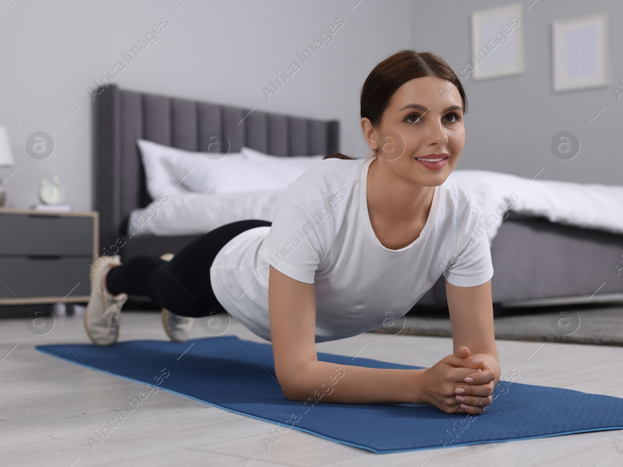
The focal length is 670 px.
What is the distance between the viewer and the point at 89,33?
4.22 metres

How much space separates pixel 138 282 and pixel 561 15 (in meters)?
4.56

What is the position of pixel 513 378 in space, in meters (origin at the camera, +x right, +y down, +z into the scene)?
(0.50, 0.36, 1.64)

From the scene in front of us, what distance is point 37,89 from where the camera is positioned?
4.01 m

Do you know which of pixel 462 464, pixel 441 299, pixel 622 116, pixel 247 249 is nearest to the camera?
pixel 462 464

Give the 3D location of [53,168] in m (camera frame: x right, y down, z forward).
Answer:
(-1.60, -0.40, 4.12)

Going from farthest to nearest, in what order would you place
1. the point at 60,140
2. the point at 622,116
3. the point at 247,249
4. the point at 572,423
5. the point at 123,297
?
the point at 622,116 > the point at 60,140 > the point at 123,297 > the point at 247,249 > the point at 572,423

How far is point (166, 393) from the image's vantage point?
149 cm

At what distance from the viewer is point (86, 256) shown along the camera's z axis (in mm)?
3820

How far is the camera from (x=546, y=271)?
3.19 metres

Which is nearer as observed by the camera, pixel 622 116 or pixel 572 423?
pixel 572 423

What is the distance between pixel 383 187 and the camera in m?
1.29

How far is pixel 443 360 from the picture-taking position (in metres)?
1.15

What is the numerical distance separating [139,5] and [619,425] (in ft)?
13.7

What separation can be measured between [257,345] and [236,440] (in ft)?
4.18

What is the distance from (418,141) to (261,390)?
0.67 m

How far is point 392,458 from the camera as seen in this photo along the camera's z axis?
37.8 inches

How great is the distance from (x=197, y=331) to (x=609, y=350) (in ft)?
5.33

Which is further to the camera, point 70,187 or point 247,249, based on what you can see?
point 70,187

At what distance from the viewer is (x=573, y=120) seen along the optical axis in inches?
209

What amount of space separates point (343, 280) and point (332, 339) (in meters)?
0.29

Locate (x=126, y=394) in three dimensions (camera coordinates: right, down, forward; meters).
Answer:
(-0.41, 0.36, 1.49)

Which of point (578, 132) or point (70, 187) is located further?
point (578, 132)
